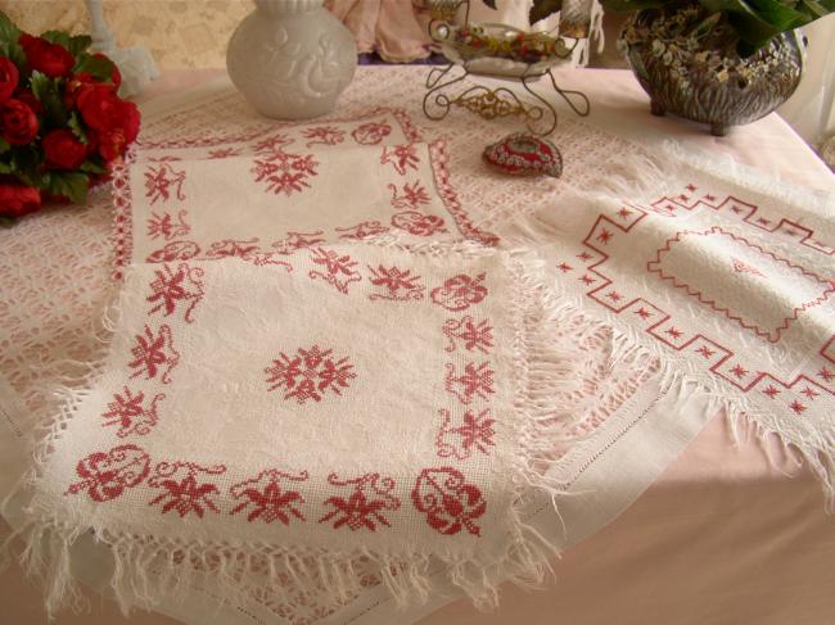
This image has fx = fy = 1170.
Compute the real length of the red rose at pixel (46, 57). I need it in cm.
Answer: approx. 5.9 cm
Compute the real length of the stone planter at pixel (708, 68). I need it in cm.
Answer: approx. 19.5 cm
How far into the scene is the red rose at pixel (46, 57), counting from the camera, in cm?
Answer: approx. 115.8 cm
